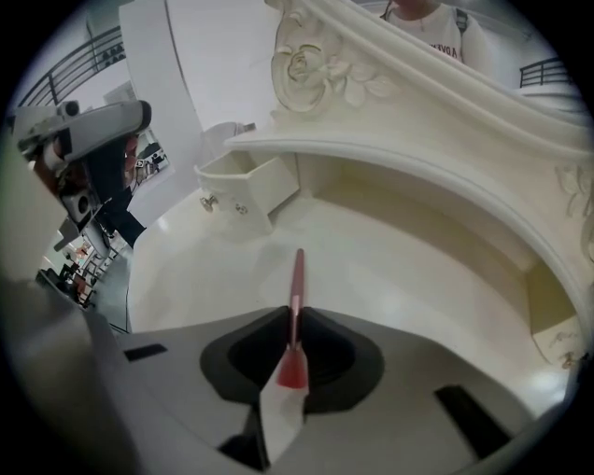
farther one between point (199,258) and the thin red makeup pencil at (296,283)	point (199,258)
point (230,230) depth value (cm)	18.9
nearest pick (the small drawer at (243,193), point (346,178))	small drawer at (243,193)
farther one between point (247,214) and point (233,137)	point (233,137)
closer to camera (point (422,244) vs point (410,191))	point (422,244)
